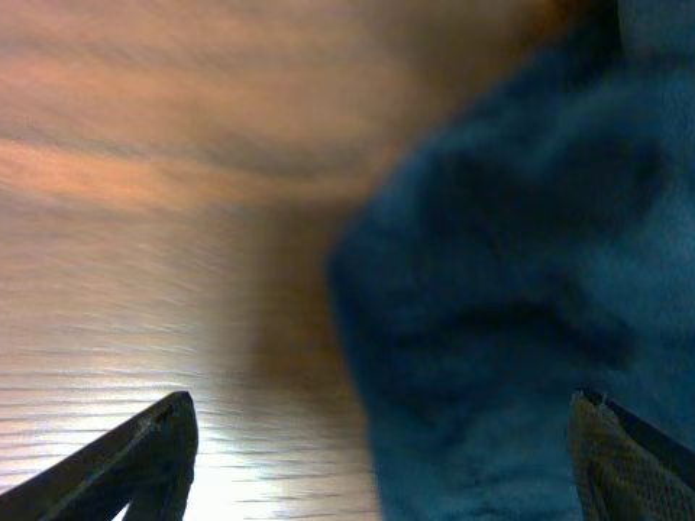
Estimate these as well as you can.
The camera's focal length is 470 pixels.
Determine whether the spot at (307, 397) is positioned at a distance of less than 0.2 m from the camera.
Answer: Yes
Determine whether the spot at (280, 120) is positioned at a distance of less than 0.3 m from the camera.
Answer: Yes
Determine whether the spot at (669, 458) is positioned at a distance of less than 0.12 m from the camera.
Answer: Yes
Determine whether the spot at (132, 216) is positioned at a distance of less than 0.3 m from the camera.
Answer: Yes
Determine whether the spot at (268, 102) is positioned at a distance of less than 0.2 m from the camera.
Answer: Yes
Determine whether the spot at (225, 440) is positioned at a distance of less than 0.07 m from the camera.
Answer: No
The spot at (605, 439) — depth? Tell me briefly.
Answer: Roughly 0.077 m.
